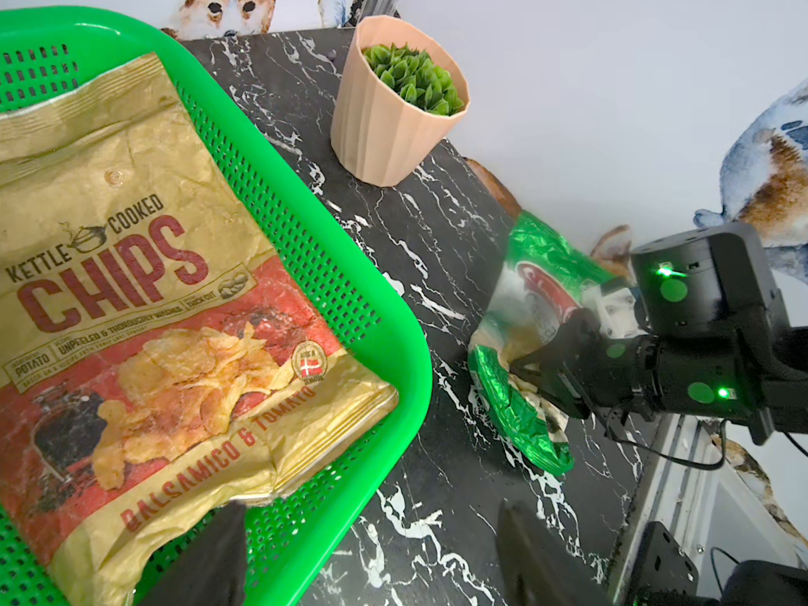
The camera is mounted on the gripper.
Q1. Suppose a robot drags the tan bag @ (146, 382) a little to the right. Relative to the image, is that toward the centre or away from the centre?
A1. toward the centre

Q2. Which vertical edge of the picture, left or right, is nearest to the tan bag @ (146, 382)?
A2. left

